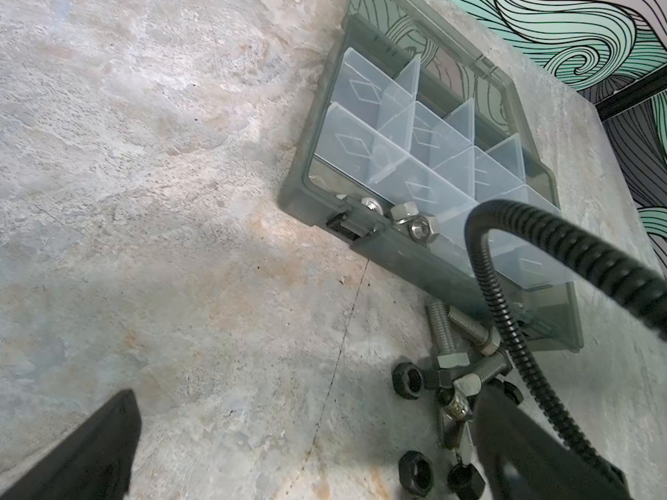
### with the black nut near (416, 467) as reference, is the silver nut near (423, 225) up or down in the image
up

### quick check: gripper to the left of the silver nut near (423, 225)? True or false?
true

### Which sideways direction should the gripper take to stay clear of the black nut near (416, 467)?
left

### Will the fingertips stop short of the black nut near (416, 467) if the gripper is pushed forward 10 cm? True or false?
false

